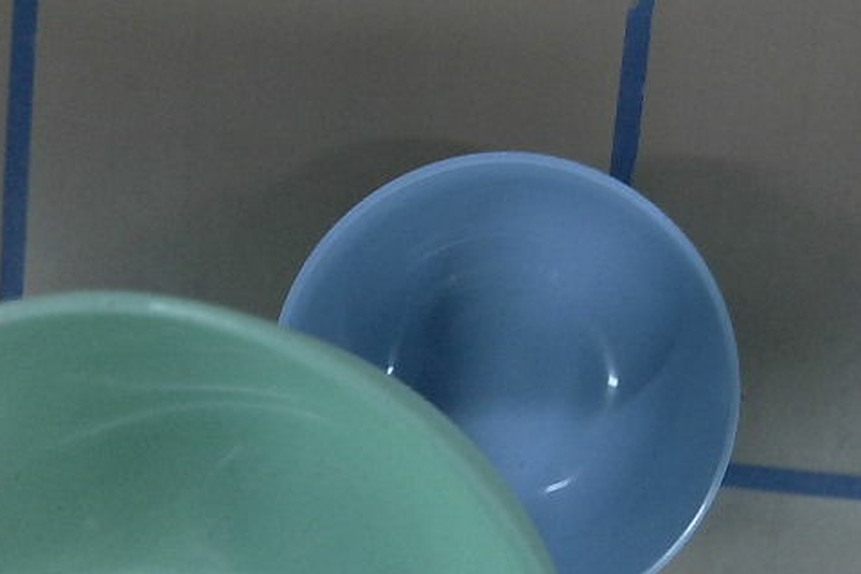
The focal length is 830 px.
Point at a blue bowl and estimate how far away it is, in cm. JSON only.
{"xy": [513, 285], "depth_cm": 31.8}
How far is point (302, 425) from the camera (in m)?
0.178
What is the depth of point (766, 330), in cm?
33.3
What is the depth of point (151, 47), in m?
0.326
